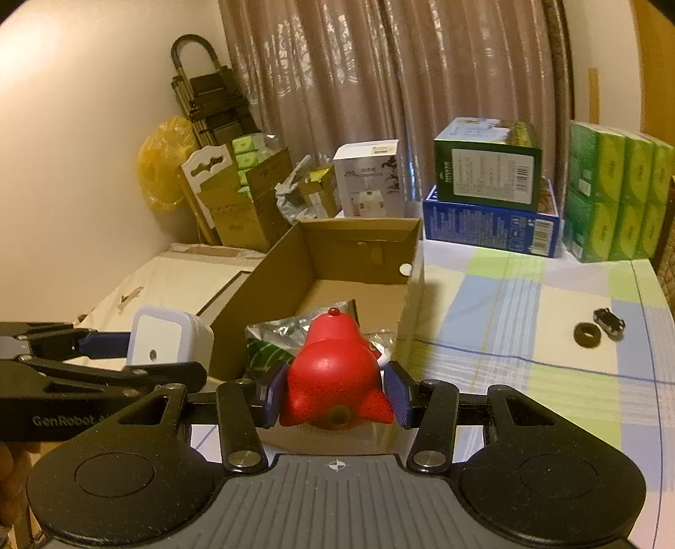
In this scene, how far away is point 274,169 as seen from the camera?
52.45 inches

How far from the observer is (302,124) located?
5.515ft

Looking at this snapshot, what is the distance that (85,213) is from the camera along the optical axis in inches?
44.96

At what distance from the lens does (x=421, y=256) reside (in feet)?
1.462

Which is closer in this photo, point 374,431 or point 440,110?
point 374,431

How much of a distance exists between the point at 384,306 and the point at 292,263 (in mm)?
169

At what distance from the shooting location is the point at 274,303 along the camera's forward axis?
479mm

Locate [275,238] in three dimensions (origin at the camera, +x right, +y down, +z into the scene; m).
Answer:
(-0.280, -0.241, 1.388)

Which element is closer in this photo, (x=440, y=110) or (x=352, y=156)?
(x=352, y=156)

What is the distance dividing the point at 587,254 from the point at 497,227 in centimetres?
20.3

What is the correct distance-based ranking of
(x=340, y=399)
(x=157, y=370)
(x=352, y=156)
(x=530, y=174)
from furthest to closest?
1. (x=352, y=156)
2. (x=530, y=174)
3. (x=157, y=370)
4. (x=340, y=399)

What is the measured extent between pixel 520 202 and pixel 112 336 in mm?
618

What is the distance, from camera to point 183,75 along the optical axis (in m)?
1.357

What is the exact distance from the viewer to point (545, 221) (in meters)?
0.484

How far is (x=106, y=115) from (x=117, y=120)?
73mm

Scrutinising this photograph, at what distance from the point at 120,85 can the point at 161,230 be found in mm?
887

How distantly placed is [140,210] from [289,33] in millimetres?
1274

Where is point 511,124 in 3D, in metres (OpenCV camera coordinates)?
(0.393, -0.377, 0.559)

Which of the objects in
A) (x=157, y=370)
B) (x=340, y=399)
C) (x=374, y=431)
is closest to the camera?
(x=340, y=399)

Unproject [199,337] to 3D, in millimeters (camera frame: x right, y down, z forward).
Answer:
(-82, 27, 173)

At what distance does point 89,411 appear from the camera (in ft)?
0.278

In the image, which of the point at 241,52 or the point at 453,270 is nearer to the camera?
the point at 453,270

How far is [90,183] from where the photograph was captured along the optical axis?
3.678 feet
